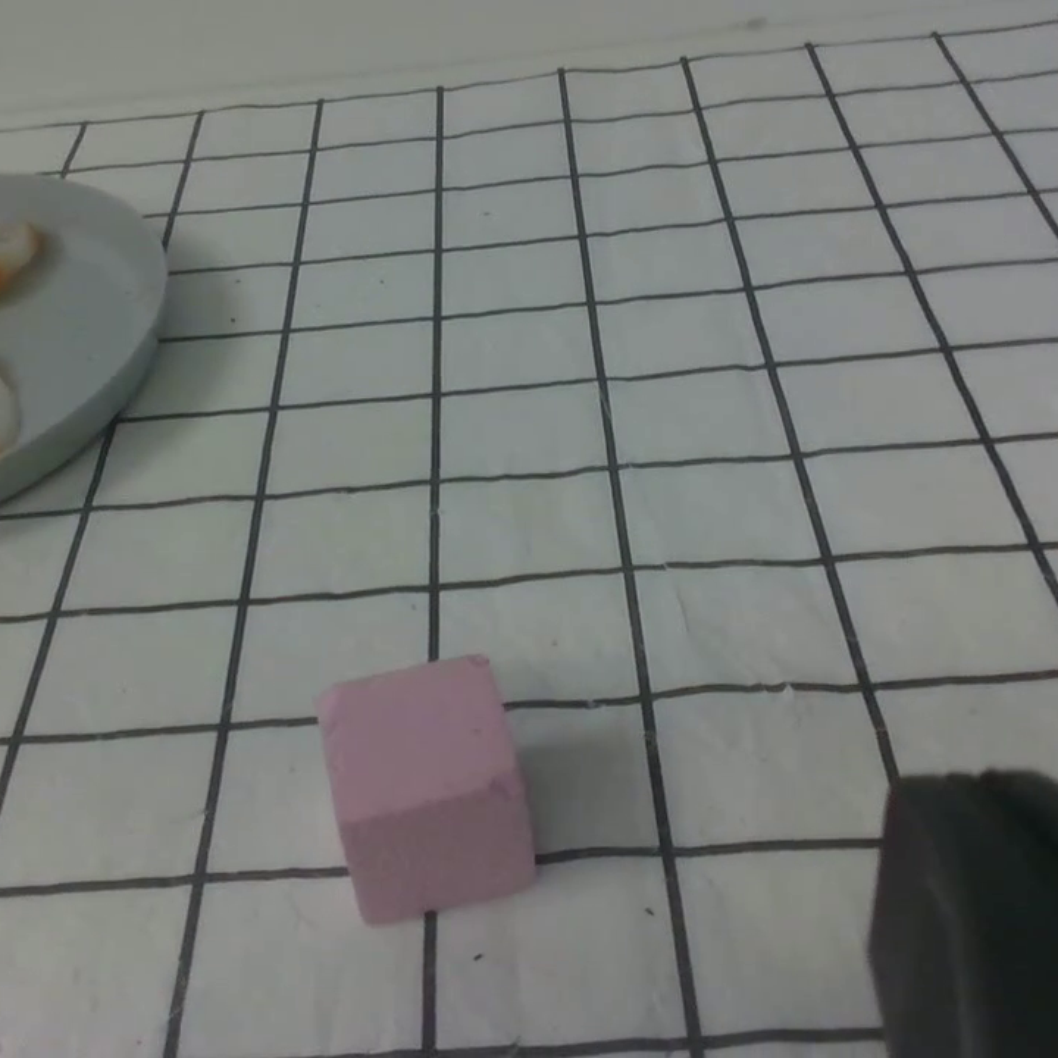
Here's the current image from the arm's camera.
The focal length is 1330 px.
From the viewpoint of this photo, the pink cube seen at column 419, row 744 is twenty-five centimetres away.
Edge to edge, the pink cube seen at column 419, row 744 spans three centimetres.
